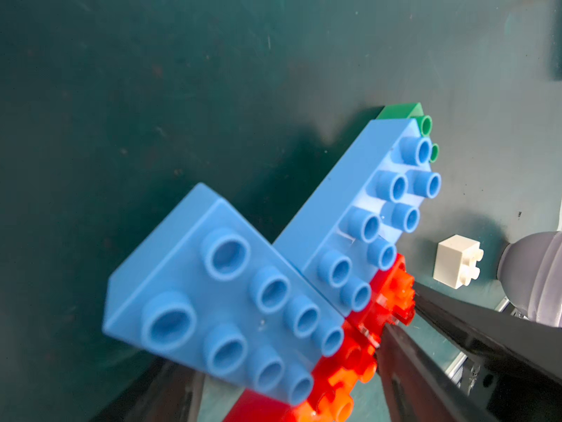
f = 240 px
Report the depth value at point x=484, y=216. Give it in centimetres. 22.6 centimetres.
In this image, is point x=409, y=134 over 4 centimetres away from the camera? Yes.
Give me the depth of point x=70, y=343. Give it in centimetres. 7.6 centimetres.
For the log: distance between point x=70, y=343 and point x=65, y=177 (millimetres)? 48 millimetres.
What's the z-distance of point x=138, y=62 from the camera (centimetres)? 6.8 centimetres.
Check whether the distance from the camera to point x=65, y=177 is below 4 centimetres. No.
